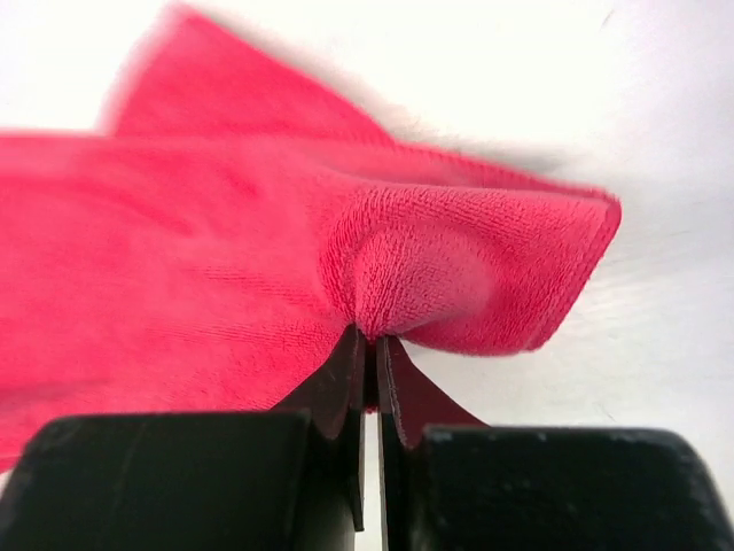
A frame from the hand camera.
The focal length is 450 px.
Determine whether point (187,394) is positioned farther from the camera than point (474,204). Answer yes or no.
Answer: Yes.
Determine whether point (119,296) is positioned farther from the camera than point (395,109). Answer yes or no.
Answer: Yes.
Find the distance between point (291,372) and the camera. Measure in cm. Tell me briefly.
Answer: Somewhere near 20.4 centimetres.
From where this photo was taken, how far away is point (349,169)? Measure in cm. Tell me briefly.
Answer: Roughly 17.9 centimetres from the viewpoint.
